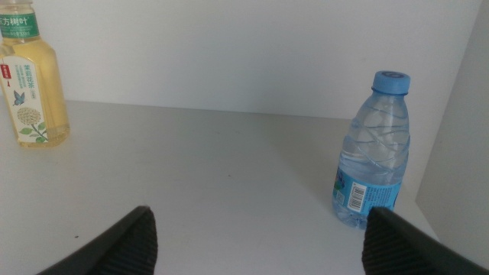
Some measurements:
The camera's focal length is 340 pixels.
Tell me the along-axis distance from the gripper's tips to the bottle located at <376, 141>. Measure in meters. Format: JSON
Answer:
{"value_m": 0.210}
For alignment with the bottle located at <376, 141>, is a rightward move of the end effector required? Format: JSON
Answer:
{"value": true}
